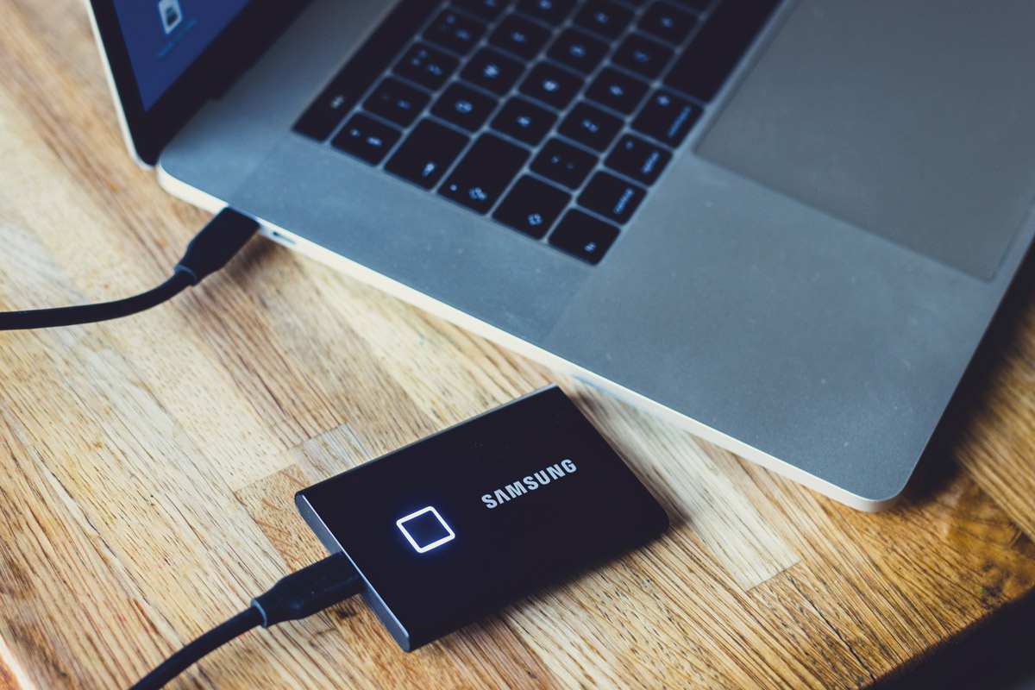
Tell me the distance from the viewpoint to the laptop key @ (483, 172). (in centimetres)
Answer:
Roughly 44 centimetres
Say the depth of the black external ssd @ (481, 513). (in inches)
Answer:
Roughly 15 inches
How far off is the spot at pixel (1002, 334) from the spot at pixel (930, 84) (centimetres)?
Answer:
Roughly 9 centimetres
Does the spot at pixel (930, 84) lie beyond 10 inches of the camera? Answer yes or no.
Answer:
Yes
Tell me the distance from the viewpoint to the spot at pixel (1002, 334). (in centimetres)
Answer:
Roughly 44 centimetres
